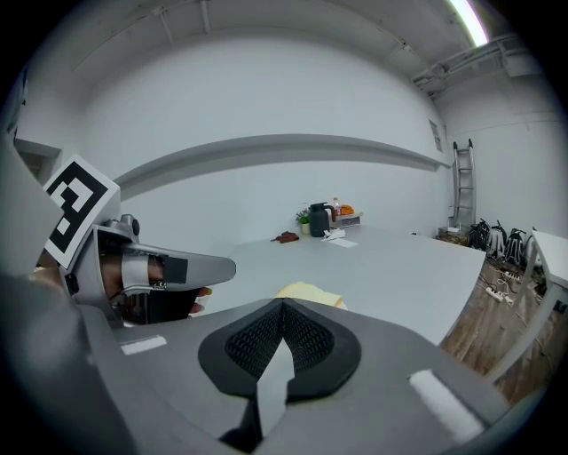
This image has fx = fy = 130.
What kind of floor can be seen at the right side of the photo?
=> The floor there is brown and looks like wood.
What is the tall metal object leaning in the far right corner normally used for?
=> Climbing to reach high places
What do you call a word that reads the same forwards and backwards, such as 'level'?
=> A word that reads the same in both directions is called a palindrome.
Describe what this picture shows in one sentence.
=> A fisheye view past a grey gripper shows a pale table with a few items on it, including a green plant and a dark jug, in a white-walled room with a ladder in the far corner.
Give me the direct distance from point [402, 238] to the point located at [309, 293]. (in millimetres)
=> About 603 millimetres.
Find the depth of the point located at [309, 293]. (in millimetres)
=> About 322 millimetres.
